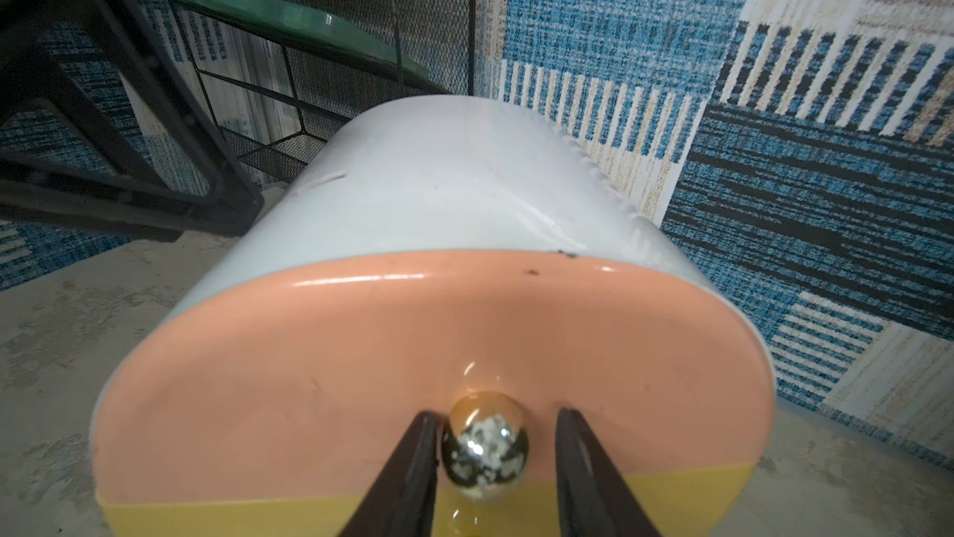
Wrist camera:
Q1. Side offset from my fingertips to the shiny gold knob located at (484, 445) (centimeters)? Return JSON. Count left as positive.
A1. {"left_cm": 0.4}

